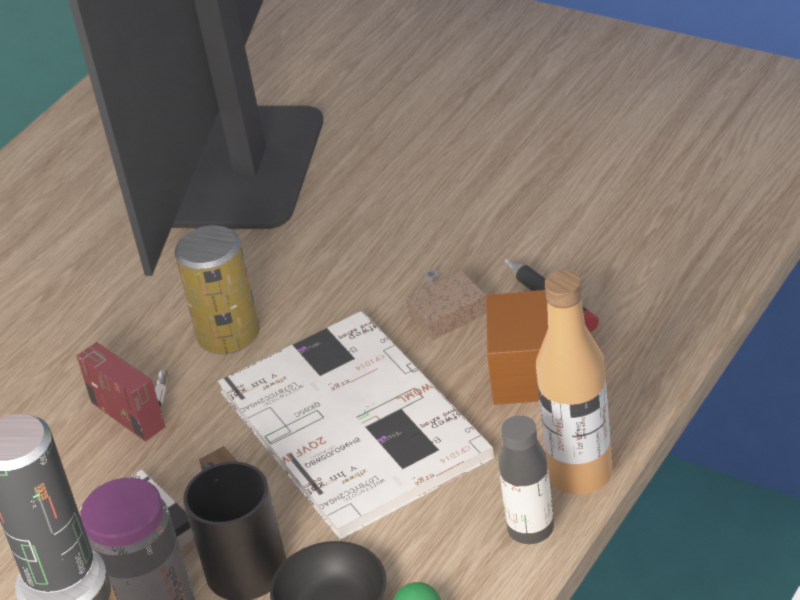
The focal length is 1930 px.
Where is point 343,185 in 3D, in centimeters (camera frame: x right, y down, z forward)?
(-6.3, -12.8, 215.9)

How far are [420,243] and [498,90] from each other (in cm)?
28.4

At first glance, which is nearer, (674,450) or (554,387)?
(554,387)

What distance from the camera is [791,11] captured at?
2195mm

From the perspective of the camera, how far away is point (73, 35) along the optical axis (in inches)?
152.32

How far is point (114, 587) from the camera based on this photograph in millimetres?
1642

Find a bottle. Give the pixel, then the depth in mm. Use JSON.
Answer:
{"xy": [525, 482], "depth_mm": 1674}

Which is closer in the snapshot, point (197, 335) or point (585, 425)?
point (585, 425)

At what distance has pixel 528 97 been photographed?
224.2cm

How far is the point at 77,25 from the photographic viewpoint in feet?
5.680

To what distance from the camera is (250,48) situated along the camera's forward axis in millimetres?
2394

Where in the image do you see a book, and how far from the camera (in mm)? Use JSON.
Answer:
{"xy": [354, 423], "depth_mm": 1849}

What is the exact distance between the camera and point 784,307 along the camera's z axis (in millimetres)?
2492

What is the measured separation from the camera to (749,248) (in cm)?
199.2

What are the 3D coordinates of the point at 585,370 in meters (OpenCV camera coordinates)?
(0.161, 0.061, 1.672)

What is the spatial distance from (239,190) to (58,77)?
5.580 feet

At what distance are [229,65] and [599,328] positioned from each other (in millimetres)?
497

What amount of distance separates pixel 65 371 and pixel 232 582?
383 mm

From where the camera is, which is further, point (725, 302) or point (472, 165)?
point (472, 165)
